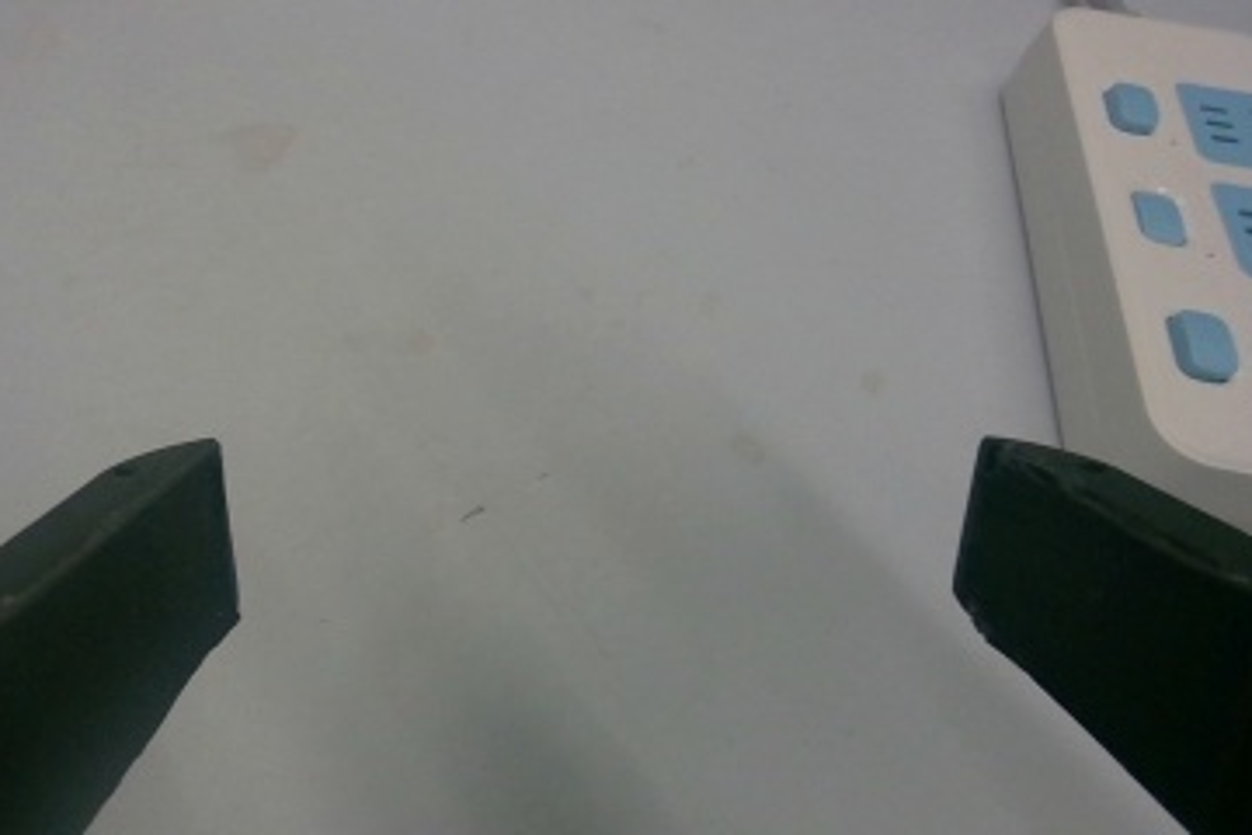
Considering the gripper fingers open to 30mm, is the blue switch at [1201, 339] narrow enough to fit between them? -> yes
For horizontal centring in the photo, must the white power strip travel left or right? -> left
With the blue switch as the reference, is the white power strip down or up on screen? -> up
